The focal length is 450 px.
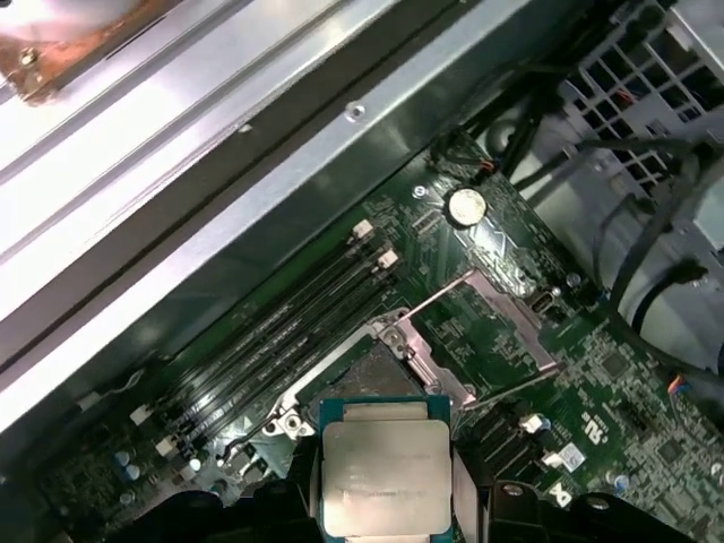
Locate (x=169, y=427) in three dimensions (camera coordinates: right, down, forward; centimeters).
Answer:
(-9.9, 7.8, 23.1)

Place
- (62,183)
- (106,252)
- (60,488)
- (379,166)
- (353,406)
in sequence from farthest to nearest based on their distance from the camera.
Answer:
(62,183), (60,488), (379,166), (353,406), (106,252)

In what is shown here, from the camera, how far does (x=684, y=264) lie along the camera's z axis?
10.58 inches

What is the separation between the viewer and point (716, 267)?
0.18 m

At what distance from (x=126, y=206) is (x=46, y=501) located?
16.6 cm

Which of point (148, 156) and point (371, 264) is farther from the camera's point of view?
point (148, 156)

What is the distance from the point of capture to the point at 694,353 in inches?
10.64

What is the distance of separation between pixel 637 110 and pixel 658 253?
0.09 metres

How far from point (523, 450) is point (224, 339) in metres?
0.17

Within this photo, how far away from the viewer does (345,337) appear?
0.25 meters

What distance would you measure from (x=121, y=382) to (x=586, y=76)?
0.952 feet

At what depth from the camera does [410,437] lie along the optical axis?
0.15 m

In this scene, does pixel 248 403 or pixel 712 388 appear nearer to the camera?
pixel 248 403

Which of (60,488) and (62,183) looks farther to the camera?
(62,183)

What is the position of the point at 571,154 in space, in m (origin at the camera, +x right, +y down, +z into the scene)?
(0.128, -0.075, 0.270)

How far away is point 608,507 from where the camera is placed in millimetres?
102

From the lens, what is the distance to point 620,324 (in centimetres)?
24.2

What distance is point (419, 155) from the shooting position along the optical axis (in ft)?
0.84

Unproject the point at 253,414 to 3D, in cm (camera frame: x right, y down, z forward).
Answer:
(-5.8, 7.5, 24.4)

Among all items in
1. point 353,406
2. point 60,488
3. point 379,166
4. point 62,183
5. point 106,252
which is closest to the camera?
point 106,252

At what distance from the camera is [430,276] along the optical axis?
0.826ft

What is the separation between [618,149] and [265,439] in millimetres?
256

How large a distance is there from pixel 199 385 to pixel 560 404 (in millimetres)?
201
